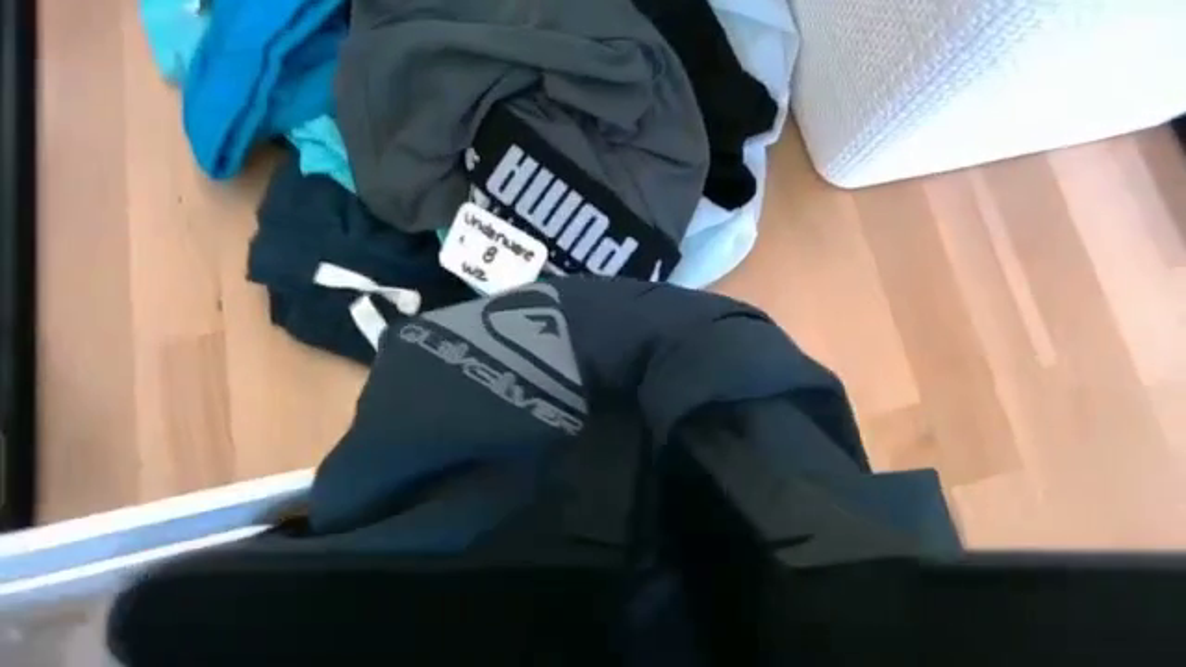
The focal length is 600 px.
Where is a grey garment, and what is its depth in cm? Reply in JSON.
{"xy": [441, 56], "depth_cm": 26.6}
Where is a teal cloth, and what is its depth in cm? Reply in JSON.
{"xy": [171, 54], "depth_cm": 36.1}
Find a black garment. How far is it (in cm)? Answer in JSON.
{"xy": [738, 108], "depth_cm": 33.1}
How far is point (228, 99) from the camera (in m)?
0.315
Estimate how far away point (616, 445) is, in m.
0.084
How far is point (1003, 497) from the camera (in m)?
0.356
